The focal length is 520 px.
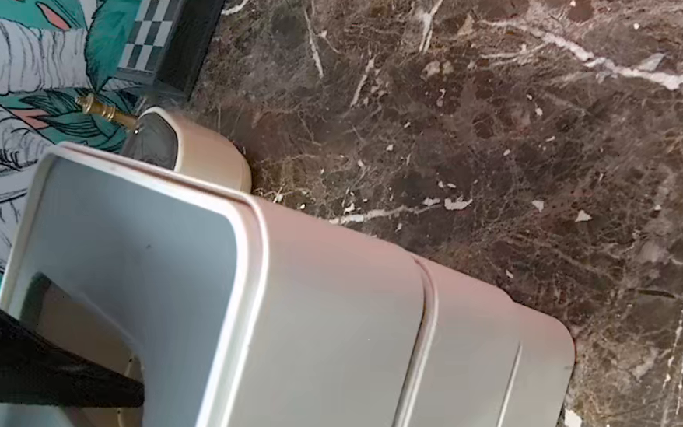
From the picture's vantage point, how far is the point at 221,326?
124mm

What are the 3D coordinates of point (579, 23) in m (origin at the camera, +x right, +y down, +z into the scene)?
(0.140, -0.104, 0.290)

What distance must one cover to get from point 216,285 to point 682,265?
0.203m

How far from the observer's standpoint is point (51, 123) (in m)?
0.746

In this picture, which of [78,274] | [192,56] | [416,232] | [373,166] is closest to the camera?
[78,274]

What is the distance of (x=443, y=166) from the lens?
1.112 feet

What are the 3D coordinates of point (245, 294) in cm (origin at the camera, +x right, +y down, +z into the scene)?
(-1.9, 1.7, 12.2)

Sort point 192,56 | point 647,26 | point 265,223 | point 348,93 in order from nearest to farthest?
point 265,223 → point 647,26 → point 348,93 → point 192,56

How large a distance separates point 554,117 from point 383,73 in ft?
0.516

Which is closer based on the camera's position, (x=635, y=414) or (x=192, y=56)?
(x=635, y=414)

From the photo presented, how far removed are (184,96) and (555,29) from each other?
443 mm

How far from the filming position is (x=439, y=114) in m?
0.354

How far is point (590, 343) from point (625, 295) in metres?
0.028

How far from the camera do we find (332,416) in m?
0.142

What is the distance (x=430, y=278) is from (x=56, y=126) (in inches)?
27.34

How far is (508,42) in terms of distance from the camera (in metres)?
0.326

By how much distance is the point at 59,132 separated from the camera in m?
0.753

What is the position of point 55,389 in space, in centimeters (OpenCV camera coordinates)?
(-8.7, 5.3, 18.9)

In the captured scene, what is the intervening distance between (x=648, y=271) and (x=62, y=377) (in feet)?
0.773

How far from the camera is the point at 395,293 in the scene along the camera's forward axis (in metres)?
0.153

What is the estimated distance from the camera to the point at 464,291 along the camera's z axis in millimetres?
179

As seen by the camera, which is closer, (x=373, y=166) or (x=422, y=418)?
(x=422, y=418)

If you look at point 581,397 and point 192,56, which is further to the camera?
point 192,56
